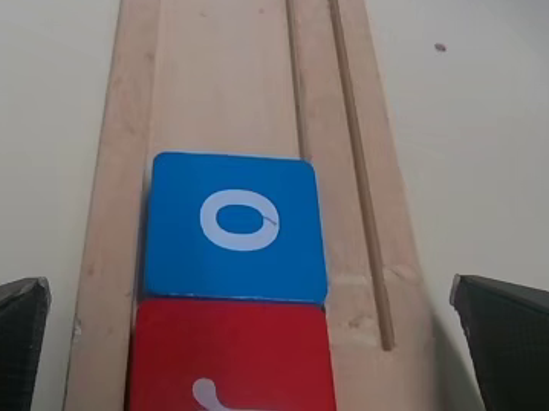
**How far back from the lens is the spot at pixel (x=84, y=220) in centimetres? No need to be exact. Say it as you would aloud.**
Ten centimetres

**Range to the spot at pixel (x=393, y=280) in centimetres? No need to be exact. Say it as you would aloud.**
Ten centimetres

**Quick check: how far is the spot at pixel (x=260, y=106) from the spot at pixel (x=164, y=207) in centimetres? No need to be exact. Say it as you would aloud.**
Four centimetres

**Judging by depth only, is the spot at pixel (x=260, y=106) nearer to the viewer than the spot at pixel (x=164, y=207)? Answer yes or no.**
No

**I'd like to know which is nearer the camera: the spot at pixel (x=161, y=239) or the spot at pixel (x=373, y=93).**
The spot at pixel (x=161, y=239)

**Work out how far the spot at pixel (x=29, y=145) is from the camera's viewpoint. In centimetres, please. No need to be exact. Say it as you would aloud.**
Eleven centimetres

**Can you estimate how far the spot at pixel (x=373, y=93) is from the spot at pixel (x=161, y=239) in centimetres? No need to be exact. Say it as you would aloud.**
Six centimetres

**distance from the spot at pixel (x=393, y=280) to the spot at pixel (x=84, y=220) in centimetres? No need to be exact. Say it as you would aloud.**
Five centimetres

